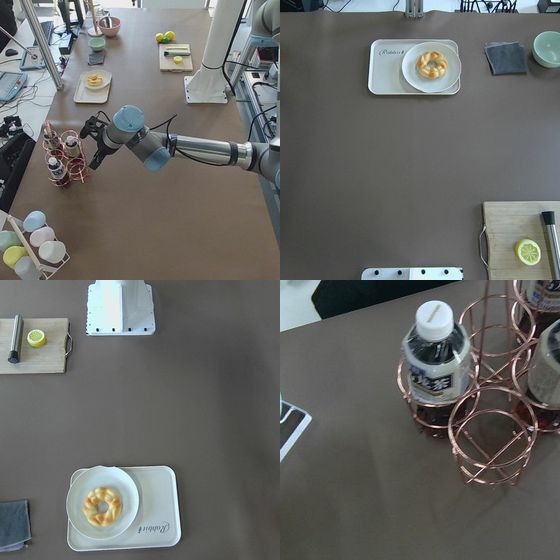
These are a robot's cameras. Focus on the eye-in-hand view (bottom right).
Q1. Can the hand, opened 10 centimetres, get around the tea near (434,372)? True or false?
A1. true

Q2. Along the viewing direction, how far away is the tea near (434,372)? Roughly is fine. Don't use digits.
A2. thirty-five centimetres

